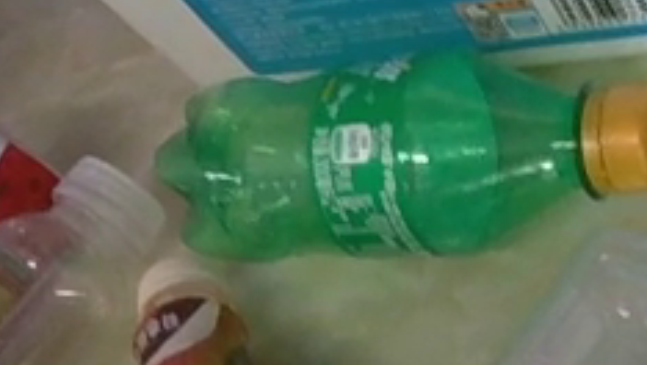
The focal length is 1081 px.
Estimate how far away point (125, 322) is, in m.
0.401
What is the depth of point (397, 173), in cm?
30.2
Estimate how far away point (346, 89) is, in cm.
31.7
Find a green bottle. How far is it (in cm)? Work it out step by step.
Position in the image: (366, 158)
Opposite edges: (412, 59), (417, 253)
Span in pixels = √((417 - 412)² + (253 - 59)²) = 194 px
Physical span ≈ 5.6 cm
Distance from the camera = focal length × physical span / span in pixels = 1081 × 5.6 / 194 = 31.2 cm
